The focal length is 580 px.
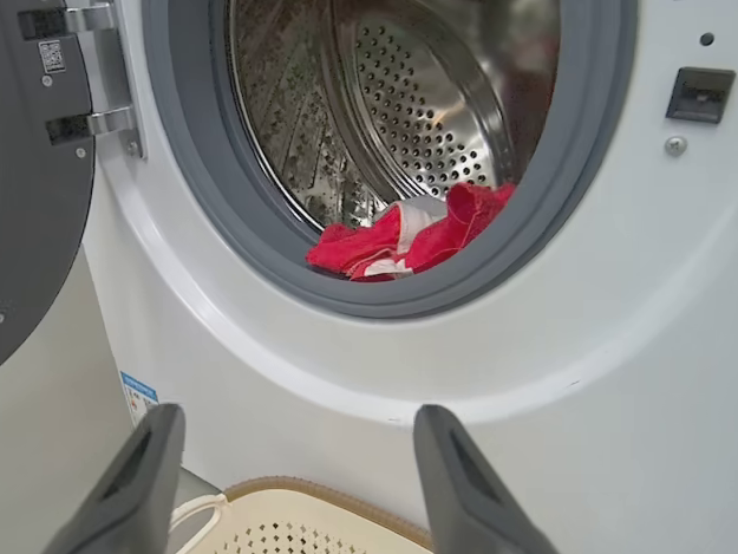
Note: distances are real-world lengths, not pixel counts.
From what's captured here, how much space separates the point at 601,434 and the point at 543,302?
0.085 meters

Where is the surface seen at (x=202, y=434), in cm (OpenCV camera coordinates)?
(-18.4, 17.2, 60.6)

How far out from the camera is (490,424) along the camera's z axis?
0.390 meters

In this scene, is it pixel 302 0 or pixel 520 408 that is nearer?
pixel 520 408

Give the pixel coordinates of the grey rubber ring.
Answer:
(185, 138)

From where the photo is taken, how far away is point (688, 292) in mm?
308

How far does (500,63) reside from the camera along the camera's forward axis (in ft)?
2.325

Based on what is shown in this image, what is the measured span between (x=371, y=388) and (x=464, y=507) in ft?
1.272

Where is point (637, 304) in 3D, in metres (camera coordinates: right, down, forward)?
(0.141, 0.016, 0.332)

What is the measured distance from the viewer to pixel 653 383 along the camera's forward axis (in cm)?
32.7

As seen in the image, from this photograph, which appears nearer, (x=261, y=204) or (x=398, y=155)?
(x=261, y=204)

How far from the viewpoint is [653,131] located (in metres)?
0.308

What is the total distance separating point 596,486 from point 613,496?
0.036 ft

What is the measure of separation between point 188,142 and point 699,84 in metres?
0.348

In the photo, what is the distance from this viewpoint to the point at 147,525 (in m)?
0.077

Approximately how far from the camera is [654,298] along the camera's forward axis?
1.063ft

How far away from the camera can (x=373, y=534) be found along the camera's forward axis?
18.73 inches

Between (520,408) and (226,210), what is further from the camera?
(226,210)
